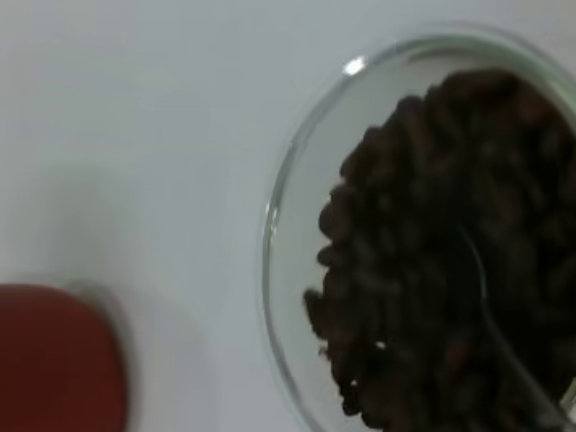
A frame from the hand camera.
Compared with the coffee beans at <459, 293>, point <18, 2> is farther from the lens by 29.0 cm.
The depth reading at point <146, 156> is 38.5 cm.
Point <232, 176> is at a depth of 34.5 cm.
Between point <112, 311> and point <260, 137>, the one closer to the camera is point <260, 137>.
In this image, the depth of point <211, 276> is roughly 35.1 cm.
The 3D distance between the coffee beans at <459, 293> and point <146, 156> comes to 22.4 cm.
